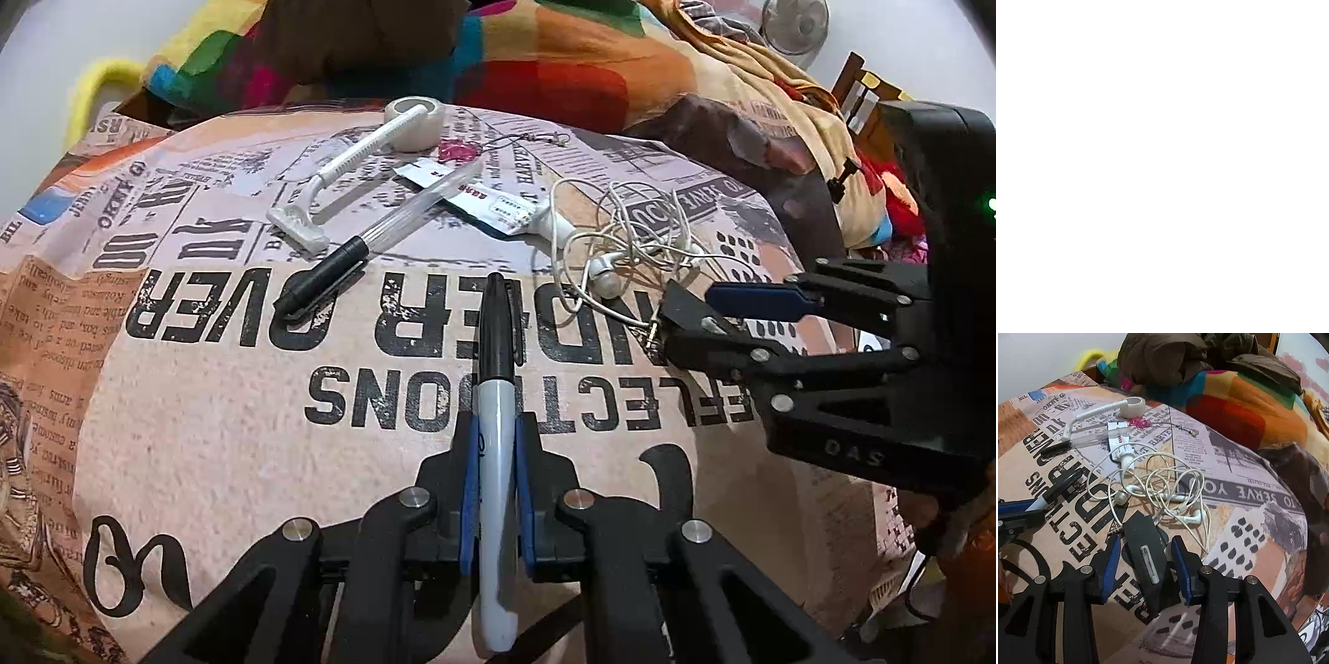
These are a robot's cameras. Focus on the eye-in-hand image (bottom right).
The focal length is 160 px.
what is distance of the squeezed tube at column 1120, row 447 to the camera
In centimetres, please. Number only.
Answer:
16.8
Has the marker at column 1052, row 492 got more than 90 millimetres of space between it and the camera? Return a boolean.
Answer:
True
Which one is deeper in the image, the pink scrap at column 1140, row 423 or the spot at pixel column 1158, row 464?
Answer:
pink scrap at column 1140, row 423
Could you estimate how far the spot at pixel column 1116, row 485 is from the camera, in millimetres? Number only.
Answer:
150
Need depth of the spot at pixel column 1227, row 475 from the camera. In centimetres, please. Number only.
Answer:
17.2
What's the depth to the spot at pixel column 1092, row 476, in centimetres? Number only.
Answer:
15.3
